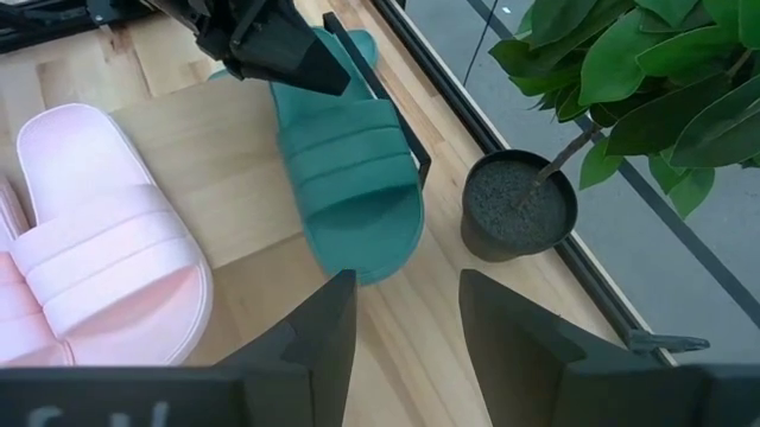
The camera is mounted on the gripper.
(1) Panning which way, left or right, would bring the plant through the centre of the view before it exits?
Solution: right
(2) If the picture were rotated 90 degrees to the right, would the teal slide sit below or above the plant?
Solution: above
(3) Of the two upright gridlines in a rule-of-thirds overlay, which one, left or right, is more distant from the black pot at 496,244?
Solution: left
